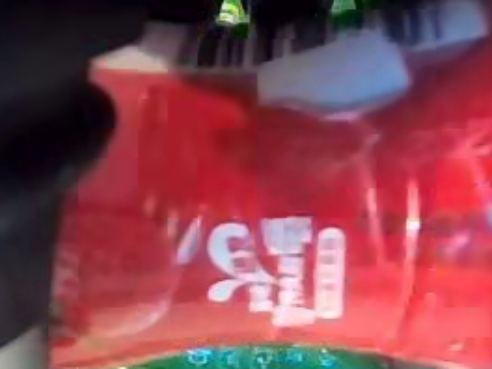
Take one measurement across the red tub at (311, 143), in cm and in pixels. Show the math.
Real size ≈ 4.8 cm
Endpoints: (310, 26), (313, 345)
Size in pixels = √((313 - 310)² + (345 - 26)²) = 319 px
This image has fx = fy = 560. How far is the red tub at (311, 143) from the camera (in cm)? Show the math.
Distance from the camera = focal length × real size / size in pixels = 560 × 4.8 / 319 = 8.4 cm
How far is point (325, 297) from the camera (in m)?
0.08
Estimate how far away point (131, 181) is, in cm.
8.0
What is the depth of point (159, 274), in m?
0.08
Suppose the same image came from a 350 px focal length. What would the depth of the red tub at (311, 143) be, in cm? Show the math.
Distance from the camera = focal length × real size / size in pixels = 350 × 4.8 / 319 = 5.3 cm
